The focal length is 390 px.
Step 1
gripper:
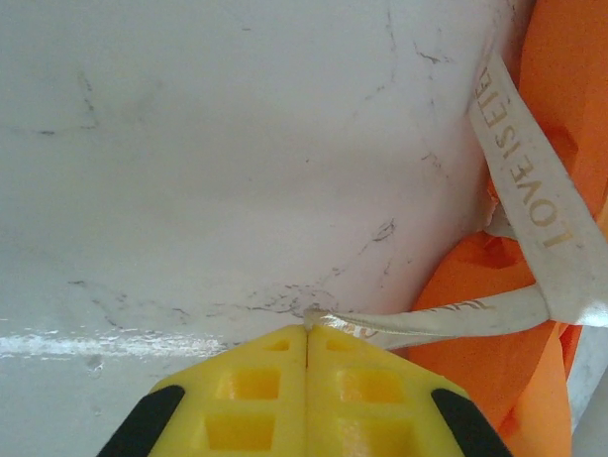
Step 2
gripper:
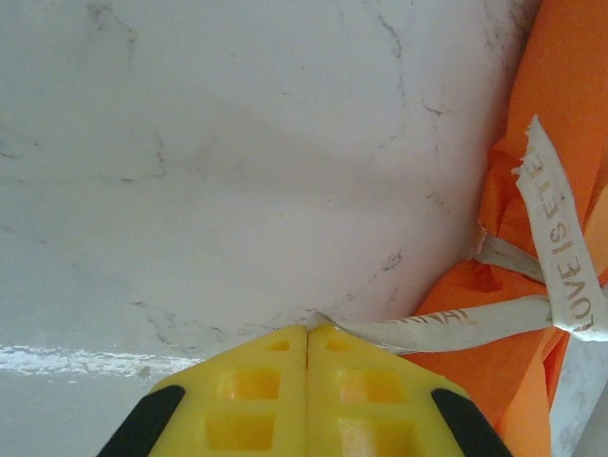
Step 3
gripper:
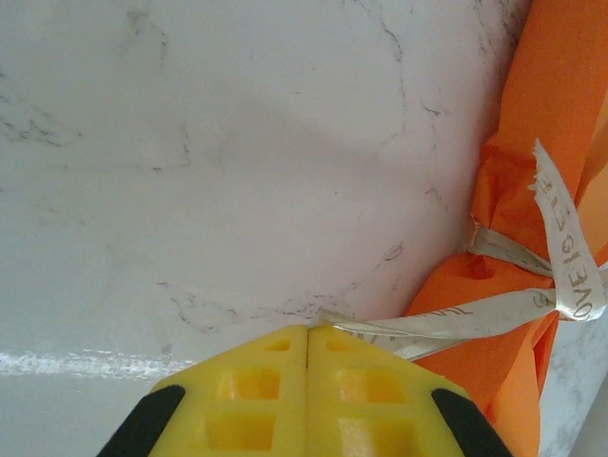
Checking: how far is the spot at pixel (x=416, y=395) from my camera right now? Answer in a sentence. Relative to the camera, the spot at pixel (x=416, y=395) sits at a depth of 6.2 centimeters.
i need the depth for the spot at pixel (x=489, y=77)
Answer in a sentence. The z-distance from the camera to the spot at pixel (x=489, y=77) is 20.3 centimeters.
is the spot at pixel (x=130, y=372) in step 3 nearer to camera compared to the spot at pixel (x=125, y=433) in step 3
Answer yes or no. No.
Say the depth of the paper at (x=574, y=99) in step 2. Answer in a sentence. Seen from the camera, the paper at (x=574, y=99) in step 2 lies at a depth of 17.4 centimeters.
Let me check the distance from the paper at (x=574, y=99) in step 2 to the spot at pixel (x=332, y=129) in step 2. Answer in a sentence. The segment joining the paper at (x=574, y=99) in step 2 and the spot at pixel (x=332, y=129) in step 2 has a length of 12.0 centimeters.
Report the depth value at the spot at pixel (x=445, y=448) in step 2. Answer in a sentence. The estimated depth of the spot at pixel (x=445, y=448) in step 2 from the camera is 5.1 centimeters.
